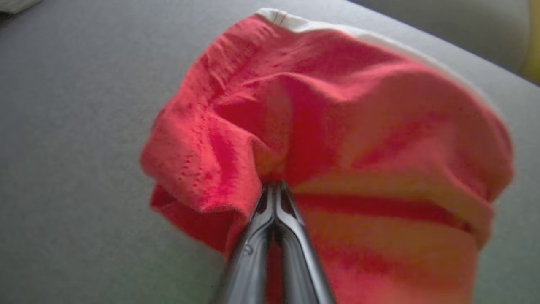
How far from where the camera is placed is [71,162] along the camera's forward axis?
0.527ft

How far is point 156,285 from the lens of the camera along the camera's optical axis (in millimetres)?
125

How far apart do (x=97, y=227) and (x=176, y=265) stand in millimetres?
66

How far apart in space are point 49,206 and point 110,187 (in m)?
0.052

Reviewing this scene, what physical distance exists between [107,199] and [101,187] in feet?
0.037

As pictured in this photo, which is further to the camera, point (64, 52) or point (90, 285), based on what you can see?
point (64, 52)

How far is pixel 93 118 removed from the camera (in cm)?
17.6

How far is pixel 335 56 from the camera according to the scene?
0.463ft

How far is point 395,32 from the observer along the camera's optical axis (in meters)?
0.219

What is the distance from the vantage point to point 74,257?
135mm

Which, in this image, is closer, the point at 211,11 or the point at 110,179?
the point at 110,179

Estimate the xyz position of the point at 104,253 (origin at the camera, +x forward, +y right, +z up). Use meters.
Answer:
(0.134, -0.109, -0.056)

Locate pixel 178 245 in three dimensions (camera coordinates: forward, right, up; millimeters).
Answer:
(132, -58, -49)

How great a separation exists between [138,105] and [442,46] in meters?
0.307

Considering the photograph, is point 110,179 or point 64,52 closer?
point 110,179

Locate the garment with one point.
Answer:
[337, 106]

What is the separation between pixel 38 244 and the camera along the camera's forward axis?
0.141 m

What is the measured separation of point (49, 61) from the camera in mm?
214
